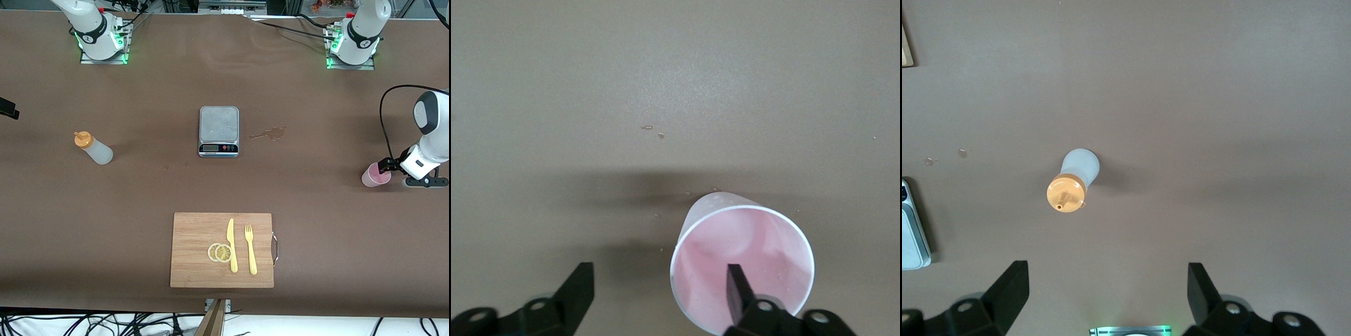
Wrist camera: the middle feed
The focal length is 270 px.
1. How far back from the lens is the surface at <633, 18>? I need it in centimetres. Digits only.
20.6
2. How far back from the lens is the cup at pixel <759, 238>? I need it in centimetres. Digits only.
21.1
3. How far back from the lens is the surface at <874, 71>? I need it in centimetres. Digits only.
21.2
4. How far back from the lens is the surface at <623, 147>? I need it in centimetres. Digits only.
21.8
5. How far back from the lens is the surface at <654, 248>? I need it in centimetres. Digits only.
22.8
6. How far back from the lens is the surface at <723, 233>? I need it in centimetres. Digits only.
22.3
